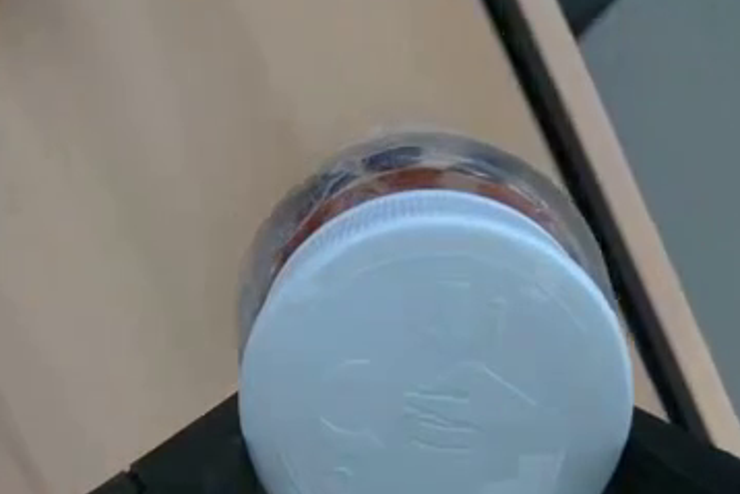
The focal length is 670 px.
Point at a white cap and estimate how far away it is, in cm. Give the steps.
Position in the image: (437, 371)
Endpoints: (264, 301), (610, 474)
Apparent size = √((610 − 264)² + (474 − 301)²) = 387 px
Real size ≈ 4.9 cm
Distance from the camera = focal length × real size ÷ apparent size = 670 × 4.9 ÷ 387 = 8.5 cm
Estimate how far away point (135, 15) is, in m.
0.209
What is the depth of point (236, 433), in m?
0.086
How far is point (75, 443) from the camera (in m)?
0.221
